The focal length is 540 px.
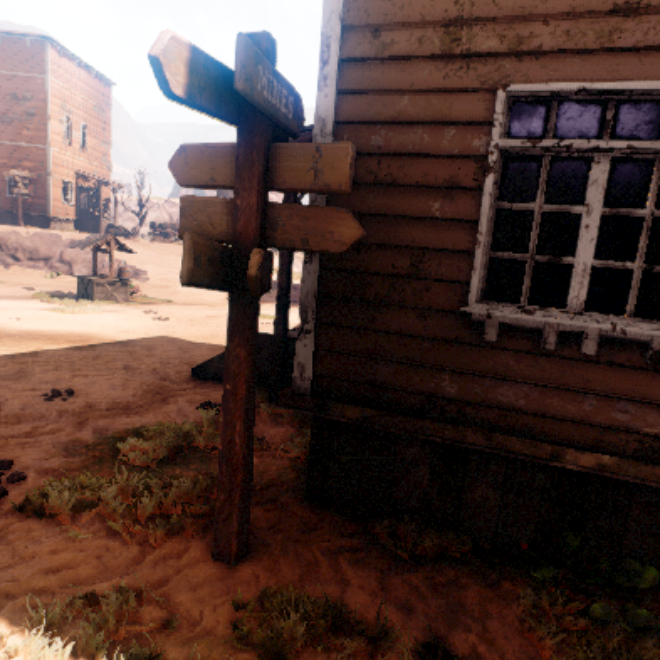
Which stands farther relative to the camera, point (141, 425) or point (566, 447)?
point (141, 425)

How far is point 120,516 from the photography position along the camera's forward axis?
389cm

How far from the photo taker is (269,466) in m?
5.34

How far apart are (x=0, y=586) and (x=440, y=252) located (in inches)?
137

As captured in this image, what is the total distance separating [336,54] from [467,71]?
3.20 feet

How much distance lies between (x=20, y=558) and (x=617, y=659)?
11.6 feet

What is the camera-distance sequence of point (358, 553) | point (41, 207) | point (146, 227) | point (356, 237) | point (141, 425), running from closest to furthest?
point (356, 237) < point (358, 553) < point (141, 425) < point (41, 207) < point (146, 227)

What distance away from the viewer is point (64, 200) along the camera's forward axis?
1507 inches

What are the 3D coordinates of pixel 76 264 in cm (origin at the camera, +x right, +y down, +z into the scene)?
(-1286, -319, 2850)

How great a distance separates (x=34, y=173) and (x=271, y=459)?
113ft

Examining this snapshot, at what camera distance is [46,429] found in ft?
19.9

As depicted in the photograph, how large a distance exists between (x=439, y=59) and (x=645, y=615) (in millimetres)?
3724

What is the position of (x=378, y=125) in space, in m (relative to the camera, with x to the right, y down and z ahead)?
(0.36, -1.47, 4.03)

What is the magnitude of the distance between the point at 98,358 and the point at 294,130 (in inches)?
306

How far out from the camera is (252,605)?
301 centimetres

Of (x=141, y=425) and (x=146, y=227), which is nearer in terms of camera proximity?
(x=141, y=425)

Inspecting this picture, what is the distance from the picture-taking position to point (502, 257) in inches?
148

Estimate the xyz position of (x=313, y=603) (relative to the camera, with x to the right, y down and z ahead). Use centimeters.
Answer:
(-10, 165, 310)

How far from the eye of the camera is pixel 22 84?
34754mm

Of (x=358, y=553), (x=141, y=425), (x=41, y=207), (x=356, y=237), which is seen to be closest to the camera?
(x=356, y=237)

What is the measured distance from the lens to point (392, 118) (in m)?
3.96

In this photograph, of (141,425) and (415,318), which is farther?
(141,425)

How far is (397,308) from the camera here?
13.3ft
